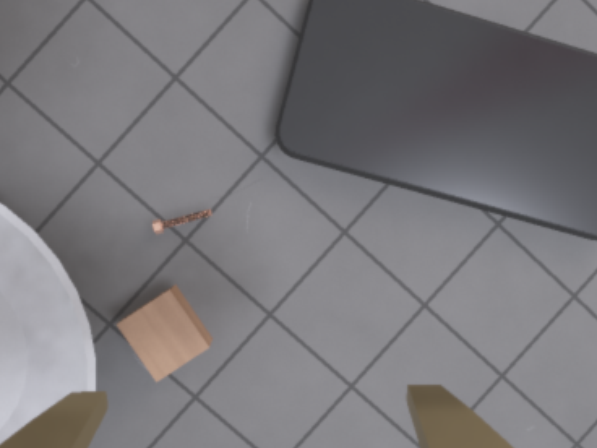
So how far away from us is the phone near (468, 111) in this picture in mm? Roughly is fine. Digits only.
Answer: 215
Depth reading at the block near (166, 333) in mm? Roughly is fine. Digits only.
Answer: 207
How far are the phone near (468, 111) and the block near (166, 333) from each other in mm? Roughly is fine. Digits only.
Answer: 139
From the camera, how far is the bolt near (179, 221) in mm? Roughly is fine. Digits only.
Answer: 216
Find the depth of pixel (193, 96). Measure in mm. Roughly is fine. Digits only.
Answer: 218
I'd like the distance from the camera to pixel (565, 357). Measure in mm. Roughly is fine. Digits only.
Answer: 229
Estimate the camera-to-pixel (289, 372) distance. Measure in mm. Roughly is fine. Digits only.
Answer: 224
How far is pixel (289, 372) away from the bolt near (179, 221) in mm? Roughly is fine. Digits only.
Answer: 73
